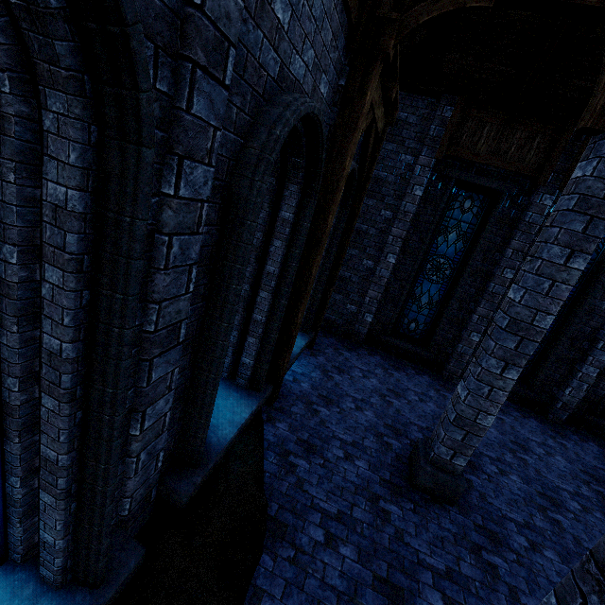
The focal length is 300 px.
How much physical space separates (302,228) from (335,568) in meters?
4.24

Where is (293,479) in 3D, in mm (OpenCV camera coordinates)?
(-133, 2634, 4496)

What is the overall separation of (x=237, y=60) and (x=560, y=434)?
10.9m

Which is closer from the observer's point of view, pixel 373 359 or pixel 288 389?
pixel 288 389

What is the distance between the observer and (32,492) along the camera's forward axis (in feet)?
7.07

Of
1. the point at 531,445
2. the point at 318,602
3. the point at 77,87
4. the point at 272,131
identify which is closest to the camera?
the point at 77,87

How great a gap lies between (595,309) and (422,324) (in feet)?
14.0

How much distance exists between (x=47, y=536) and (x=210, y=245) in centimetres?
239

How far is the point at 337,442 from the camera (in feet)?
17.9

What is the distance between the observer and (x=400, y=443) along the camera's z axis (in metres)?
5.93

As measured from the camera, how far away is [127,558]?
102 inches

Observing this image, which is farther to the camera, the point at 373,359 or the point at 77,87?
the point at 373,359

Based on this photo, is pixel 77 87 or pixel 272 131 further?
pixel 272 131

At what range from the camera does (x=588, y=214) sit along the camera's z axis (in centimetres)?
357

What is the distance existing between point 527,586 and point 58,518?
555cm

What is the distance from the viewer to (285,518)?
3928 mm

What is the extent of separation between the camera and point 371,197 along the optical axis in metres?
8.71

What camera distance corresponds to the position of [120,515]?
280 cm

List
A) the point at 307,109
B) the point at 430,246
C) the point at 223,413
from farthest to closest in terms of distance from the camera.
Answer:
the point at 430,246 > the point at 223,413 > the point at 307,109

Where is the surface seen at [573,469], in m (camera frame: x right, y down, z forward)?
(6.10, 3.76, 6.81)

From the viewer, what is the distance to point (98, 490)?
2.01 m

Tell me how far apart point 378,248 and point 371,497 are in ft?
21.2

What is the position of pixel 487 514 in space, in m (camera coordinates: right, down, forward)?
(3.01, 3.46, 4.93)
